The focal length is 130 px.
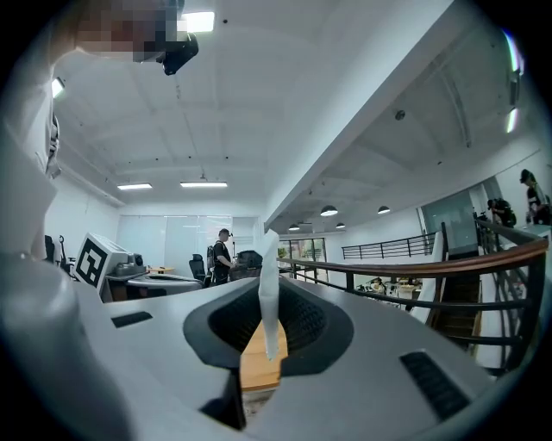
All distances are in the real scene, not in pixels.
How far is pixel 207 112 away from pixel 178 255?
13.249 feet

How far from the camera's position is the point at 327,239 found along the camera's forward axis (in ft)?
28.870

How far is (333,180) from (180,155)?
526.8cm

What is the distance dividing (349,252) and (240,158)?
8901 mm

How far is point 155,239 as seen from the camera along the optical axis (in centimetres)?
340.3

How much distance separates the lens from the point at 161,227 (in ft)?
11.688

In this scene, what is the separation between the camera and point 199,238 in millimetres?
3867

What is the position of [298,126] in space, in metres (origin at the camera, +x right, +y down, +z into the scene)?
(0.388, -1.502, 1.867)

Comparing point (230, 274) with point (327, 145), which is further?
point (230, 274)

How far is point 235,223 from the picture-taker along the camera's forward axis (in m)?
5.051

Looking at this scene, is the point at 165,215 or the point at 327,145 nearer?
the point at 327,145

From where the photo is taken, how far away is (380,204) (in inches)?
225.24

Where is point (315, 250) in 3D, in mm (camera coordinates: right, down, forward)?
(2723, 2223, 8519)

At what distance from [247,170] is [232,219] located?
1686 mm

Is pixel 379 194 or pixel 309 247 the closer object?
pixel 379 194

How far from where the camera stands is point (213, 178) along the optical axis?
4094mm

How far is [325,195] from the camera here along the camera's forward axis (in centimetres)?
606.5
